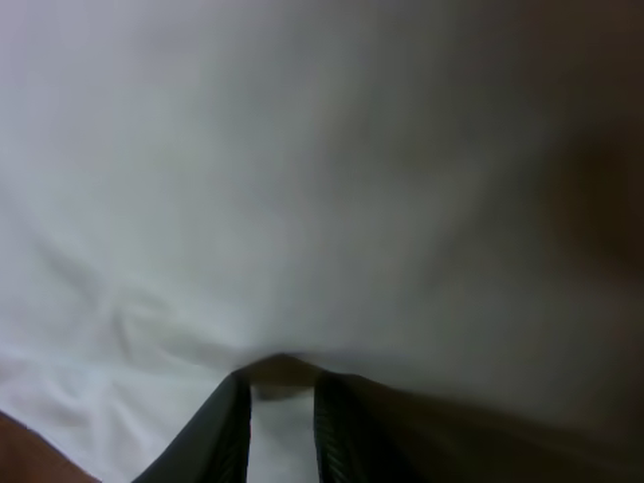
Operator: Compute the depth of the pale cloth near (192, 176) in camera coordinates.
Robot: around 0.111 m
